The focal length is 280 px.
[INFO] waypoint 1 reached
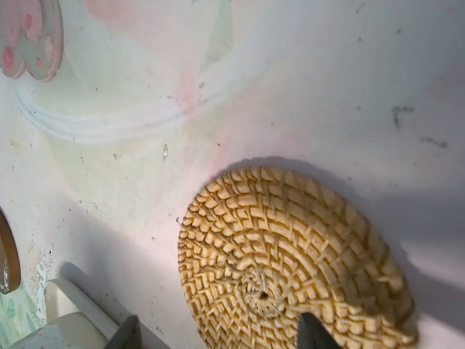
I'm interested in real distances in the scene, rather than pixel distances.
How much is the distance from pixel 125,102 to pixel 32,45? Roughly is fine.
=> Around 12 cm.
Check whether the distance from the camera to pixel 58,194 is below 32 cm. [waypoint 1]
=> Yes.
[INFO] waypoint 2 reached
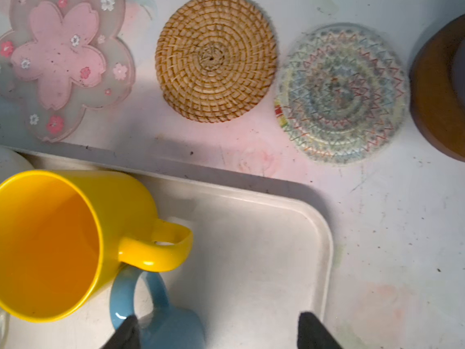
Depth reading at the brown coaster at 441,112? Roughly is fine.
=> Around 22 cm.
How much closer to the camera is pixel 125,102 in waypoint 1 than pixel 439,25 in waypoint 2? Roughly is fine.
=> 8 cm.
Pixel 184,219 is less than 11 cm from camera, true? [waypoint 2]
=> No.
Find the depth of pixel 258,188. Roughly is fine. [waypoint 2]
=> Around 25 cm.
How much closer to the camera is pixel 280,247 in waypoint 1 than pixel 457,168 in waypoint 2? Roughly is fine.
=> 11 cm.
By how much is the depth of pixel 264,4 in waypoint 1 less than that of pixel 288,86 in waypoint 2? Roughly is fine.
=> 13 cm.
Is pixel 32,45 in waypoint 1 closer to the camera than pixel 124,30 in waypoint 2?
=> Yes.
